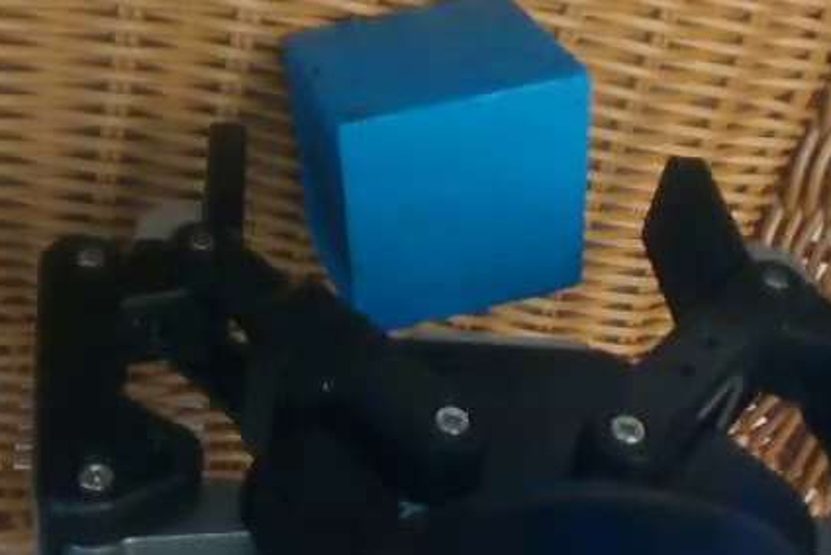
Query: Is the blue cube at <441, 116> more than 10 cm in width?
Result: No
Query: What is the distance between the camera and the blue cube at <441, 116>, in centimetres? Number only.
Result: 22.2
